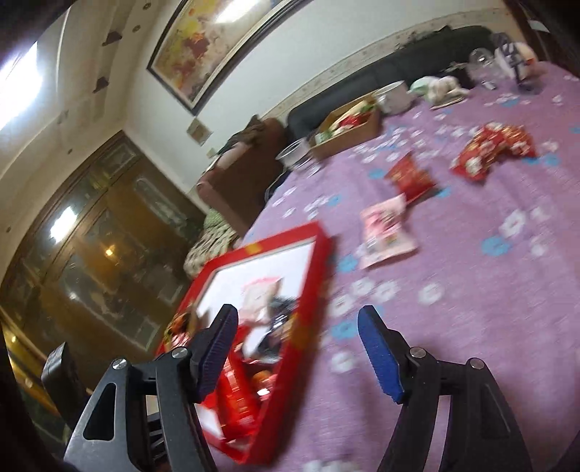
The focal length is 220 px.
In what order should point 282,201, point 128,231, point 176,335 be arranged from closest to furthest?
point 176,335, point 282,201, point 128,231

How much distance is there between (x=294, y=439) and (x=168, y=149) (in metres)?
3.422

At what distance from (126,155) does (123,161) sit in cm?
11.3

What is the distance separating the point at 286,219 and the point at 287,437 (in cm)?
33.5

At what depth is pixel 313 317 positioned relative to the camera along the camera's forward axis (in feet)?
0.673

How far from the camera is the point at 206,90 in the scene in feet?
5.573

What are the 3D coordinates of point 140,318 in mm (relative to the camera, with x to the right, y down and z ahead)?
(-2086, 927, 2358)

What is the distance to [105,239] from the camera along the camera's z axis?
214.7cm

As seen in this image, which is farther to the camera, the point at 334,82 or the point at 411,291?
the point at 334,82

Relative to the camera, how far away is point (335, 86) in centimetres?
126.9

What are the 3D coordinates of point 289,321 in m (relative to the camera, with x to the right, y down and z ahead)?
(-0.005, 0.061, 0.182)

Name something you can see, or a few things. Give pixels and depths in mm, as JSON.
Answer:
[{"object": "pink packet", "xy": [386, 232], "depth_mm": 195}]

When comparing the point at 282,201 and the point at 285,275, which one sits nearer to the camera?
the point at 285,275

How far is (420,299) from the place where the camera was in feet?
0.491

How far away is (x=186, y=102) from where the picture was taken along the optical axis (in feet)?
6.084

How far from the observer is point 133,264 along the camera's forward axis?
2428 mm

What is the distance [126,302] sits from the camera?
2259 millimetres

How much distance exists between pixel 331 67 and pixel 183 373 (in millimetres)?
1876
